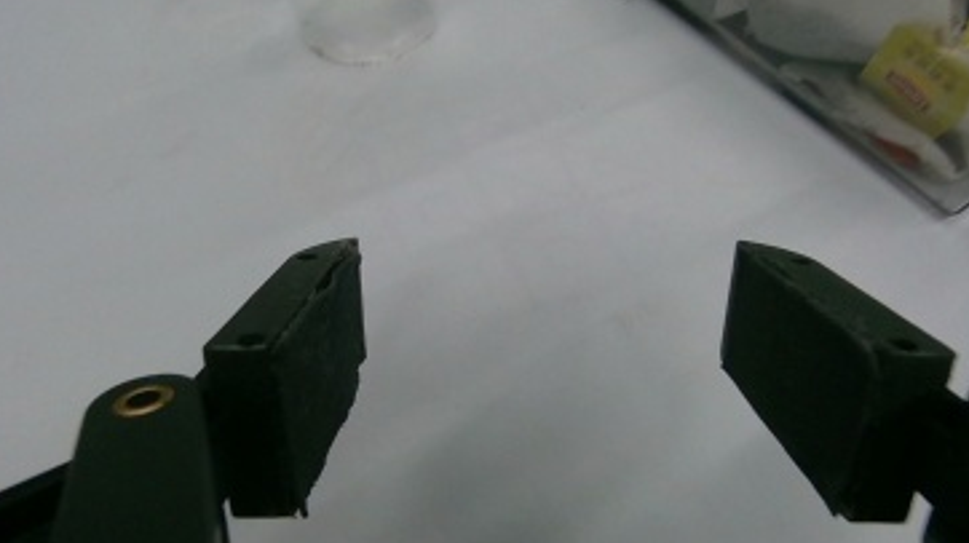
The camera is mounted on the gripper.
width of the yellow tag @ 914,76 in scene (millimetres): 28
